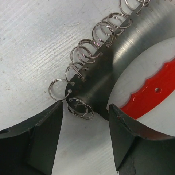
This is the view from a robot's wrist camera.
I need to know which is nearer the camera, the point at 127,102 or the point at 26,127. Reply in plain English.

The point at 26,127, it seems.

How far from the camera would you say the point at 99,154 is? (in centimeters) Round it. Reply in plain English.

I'd say 17 centimetres.

distance the point at 172,128 and the point at 99,154
(in centimeters) Round it. Reply in plain English.

My estimate is 9 centimetres.

What is the distance between the camera and the point at 88,109? (in centimeters) Round it. Reply in plain English.

The point at 88,109 sits about 16 centimetres away.

